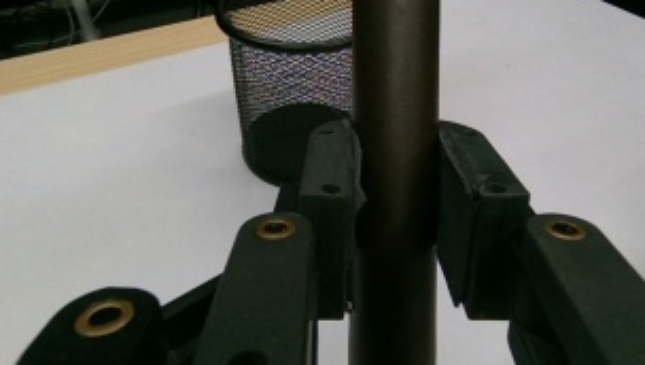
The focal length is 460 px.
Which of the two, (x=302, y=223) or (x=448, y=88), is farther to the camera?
(x=448, y=88)

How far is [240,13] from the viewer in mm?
254

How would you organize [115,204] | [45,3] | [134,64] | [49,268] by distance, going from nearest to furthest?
[49,268], [115,204], [134,64], [45,3]

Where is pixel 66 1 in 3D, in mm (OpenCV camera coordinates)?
(-951, -680, 1773)

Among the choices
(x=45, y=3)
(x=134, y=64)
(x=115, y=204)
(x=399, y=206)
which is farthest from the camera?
(x=45, y=3)

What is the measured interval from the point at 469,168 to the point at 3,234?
0.884ft

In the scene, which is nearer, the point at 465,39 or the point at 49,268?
the point at 49,268

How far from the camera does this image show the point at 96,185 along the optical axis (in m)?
0.287

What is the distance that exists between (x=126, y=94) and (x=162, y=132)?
58 mm

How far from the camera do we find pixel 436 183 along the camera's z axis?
90mm

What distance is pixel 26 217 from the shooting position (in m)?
0.270

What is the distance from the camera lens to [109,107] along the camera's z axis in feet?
1.124

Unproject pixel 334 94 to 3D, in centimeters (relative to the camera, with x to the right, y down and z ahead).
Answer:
(0.6, -4.6, 23.7)

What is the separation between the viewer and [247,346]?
0.053 m

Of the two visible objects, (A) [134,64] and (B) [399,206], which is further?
(A) [134,64]

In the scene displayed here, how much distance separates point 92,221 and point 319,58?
157mm

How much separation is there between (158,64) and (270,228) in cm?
35.4

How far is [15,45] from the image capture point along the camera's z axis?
165.9cm

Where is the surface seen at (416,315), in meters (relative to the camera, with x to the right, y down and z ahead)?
(0.018, 0.025, 0.088)

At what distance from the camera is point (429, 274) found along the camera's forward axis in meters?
0.092

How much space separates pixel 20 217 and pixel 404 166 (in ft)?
0.851

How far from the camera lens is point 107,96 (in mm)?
353

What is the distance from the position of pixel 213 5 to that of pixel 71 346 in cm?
111.5
